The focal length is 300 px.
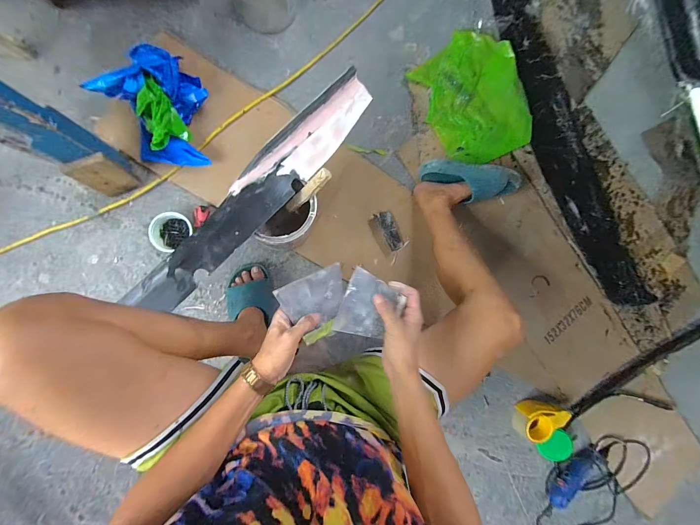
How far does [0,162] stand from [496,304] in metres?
1.159

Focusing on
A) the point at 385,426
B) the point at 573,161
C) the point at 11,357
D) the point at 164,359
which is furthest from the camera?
the point at 573,161

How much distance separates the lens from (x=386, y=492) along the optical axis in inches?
12.89

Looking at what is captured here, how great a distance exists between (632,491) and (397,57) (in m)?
1.501

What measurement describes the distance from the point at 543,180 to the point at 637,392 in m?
0.727

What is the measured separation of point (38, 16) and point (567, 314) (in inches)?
64.01

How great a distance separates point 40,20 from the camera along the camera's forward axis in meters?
0.733

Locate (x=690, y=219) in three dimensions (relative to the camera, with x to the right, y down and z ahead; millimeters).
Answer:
(1148, -145, 1015)

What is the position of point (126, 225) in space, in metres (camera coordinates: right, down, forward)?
(-0.560, -0.093, 0.751)

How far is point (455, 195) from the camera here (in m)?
0.807

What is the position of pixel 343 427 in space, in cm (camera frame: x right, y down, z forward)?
(-1.0, 23.4, 42.7)

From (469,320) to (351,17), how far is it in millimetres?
895

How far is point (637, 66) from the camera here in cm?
95.3

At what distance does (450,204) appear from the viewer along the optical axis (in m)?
0.817

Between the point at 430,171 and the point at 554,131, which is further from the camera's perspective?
the point at 554,131

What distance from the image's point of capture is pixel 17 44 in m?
0.717

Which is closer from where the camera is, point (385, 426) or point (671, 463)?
point (385, 426)

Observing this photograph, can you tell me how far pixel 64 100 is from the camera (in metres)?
0.744

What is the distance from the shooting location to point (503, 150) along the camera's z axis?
35.70 inches

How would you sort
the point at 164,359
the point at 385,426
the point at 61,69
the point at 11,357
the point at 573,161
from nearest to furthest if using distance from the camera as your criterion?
the point at 11,357 < the point at 164,359 < the point at 385,426 < the point at 61,69 < the point at 573,161

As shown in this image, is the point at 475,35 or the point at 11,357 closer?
the point at 11,357

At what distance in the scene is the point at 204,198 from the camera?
2.532ft

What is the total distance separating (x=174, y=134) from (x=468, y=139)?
30.97 inches
